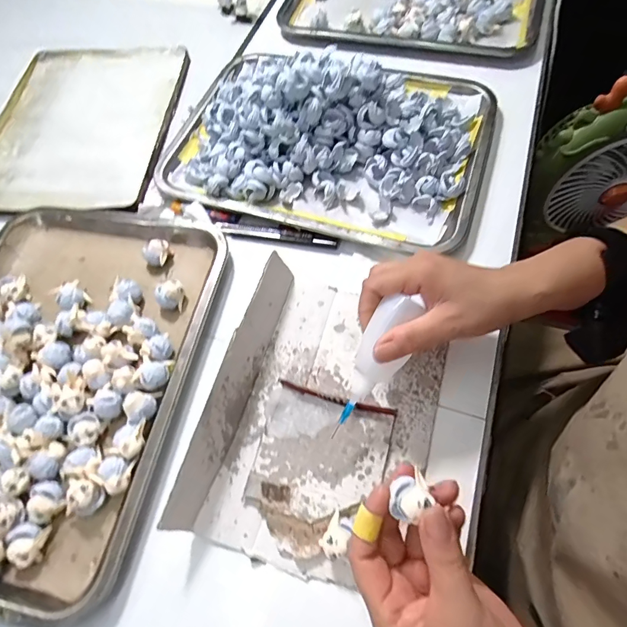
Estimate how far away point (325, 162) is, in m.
0.41
